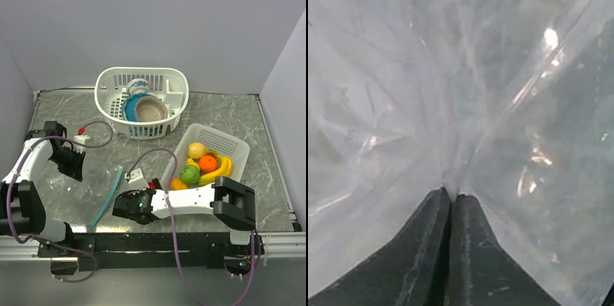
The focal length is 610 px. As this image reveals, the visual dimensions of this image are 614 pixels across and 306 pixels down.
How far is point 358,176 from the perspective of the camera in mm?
241

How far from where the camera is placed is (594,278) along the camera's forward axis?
321 mm

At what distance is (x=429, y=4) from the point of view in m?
0.211

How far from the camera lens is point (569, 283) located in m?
0.317

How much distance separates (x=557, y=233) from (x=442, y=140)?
8.6 centimetres

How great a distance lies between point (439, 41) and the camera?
22.0cm

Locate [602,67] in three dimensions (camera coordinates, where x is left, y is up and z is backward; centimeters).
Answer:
(-5.9, 3.5, -24.9)

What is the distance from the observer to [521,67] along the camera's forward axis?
0.238m

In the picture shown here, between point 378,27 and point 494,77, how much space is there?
5.1cm

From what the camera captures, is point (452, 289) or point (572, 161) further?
point (572, 161)

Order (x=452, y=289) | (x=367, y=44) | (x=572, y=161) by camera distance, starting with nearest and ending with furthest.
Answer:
1. (x=452, y=289)
2. (x=367, y=44)
3. (x=572, y=161)

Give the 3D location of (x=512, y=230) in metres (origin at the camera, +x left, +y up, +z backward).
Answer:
(-0.024, -0.036, -0.287)

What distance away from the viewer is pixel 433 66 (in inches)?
8.88

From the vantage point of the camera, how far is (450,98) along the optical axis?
23.6 cm

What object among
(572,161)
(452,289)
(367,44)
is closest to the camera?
(452,289)

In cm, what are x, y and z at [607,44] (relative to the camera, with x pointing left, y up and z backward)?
(-5.9, 4.4, -24.3)

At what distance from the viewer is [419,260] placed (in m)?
0.100

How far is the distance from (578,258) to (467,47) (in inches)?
5.44

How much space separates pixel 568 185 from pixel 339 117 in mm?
113

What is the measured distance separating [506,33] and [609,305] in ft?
0.582

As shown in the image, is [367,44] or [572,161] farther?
[572,161]
